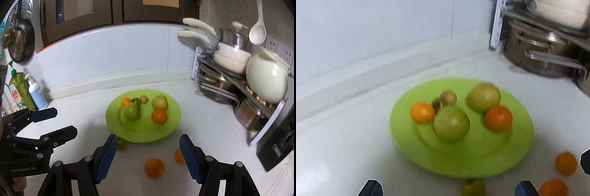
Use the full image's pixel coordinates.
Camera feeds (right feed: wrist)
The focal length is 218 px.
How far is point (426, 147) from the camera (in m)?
0.30
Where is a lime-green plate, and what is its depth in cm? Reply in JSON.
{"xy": [487, 161], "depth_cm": 28.3}
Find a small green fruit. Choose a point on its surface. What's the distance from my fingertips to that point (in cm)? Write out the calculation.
Where the fingertips would meet: at (447, 182), depth ≈ 13.1 cm
Small green fruit: at (472, 190), depth ≈ 24.0 cm
Ahead = object depth − fingertip depth = 24.0 − 13.1 = 10.9 cm
Right of the fingertips ≈ 2.8 cm
Down from the fingertips ≈ 3.8 cm
Total distance = √(ahead² + right² + down²) = √(10.9² + 2.8² + 3.8²) = 11.9 cm
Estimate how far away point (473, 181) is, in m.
0.25
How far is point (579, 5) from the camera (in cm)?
36.8
